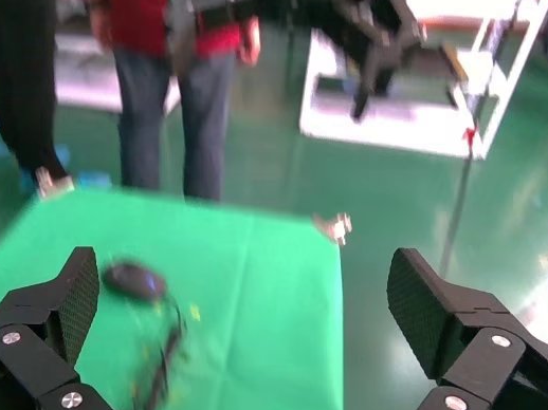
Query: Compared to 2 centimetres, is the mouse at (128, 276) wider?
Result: Yep.
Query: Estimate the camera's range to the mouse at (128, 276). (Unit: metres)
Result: 0.682 metres.
